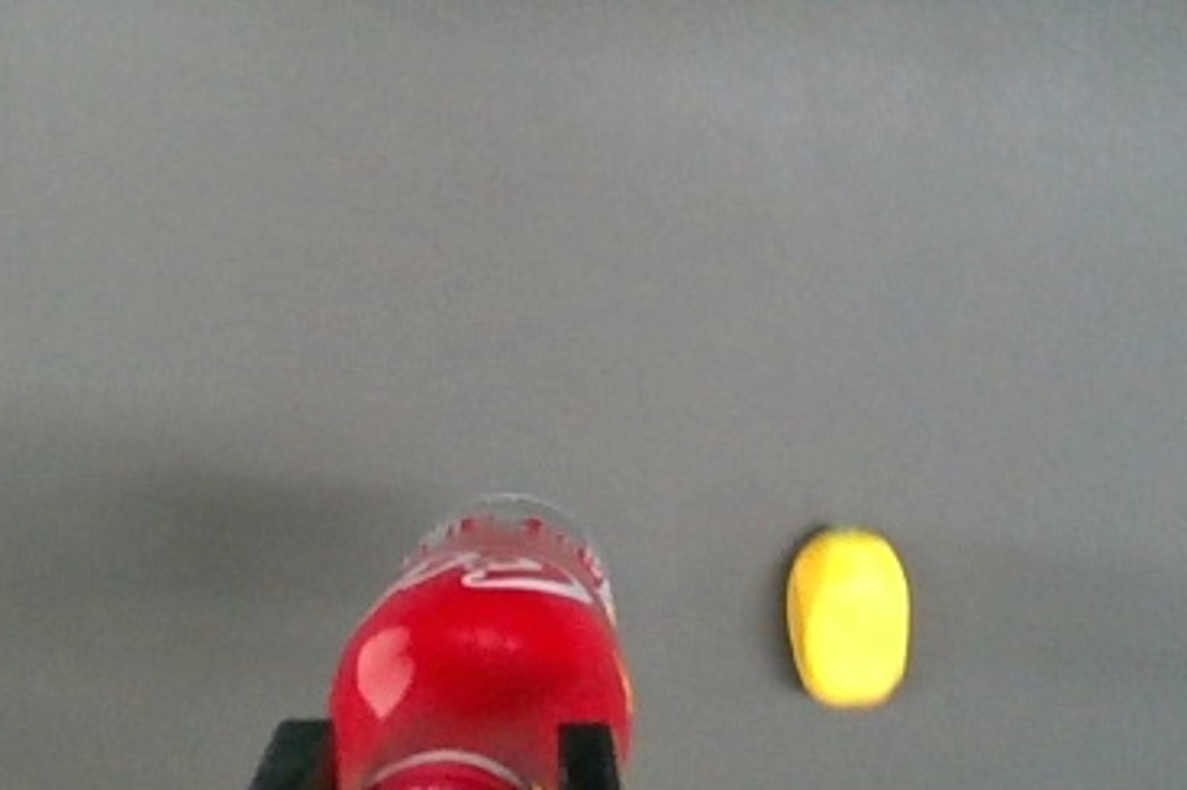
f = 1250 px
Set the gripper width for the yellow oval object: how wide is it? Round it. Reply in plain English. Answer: The yellow oval object is approximately 5 centimeters in width.
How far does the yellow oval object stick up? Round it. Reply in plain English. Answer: In this pose, the height of the yellow oval object is 4 centimeters.
